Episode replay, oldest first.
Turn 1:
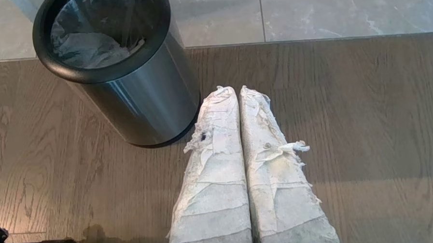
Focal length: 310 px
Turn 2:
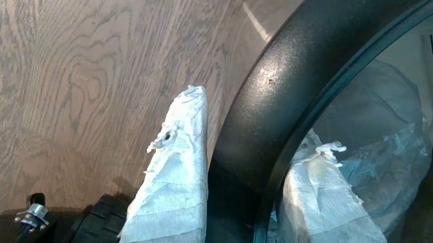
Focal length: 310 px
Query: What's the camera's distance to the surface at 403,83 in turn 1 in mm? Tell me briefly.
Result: The surface at 403,83 in turn 1 sits about 759 millimeters away.
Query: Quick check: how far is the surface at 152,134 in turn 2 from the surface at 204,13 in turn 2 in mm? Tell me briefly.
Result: The distance is about 189 millimeters.
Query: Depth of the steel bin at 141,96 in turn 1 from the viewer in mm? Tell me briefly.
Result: Close to 489 millimeters.
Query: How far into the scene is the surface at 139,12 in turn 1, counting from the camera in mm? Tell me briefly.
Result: Its depth is about 541 millimeters.
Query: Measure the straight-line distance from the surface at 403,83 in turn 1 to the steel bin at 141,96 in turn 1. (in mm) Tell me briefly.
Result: Close to 635 millimeters.
